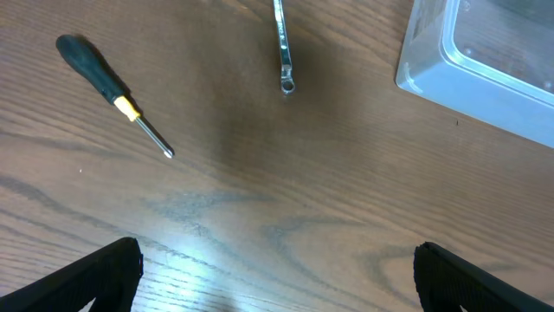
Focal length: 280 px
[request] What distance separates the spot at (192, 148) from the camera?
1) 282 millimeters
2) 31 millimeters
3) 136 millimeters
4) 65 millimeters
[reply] 1
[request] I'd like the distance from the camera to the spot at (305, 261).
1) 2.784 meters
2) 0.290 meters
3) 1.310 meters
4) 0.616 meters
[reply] 2
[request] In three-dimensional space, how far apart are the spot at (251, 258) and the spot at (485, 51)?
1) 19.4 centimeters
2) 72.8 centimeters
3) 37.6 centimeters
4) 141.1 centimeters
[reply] 3
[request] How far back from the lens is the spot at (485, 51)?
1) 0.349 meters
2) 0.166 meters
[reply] 1
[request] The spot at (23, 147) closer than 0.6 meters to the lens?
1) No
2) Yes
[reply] 2
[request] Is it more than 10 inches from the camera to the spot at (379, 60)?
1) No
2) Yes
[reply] 2
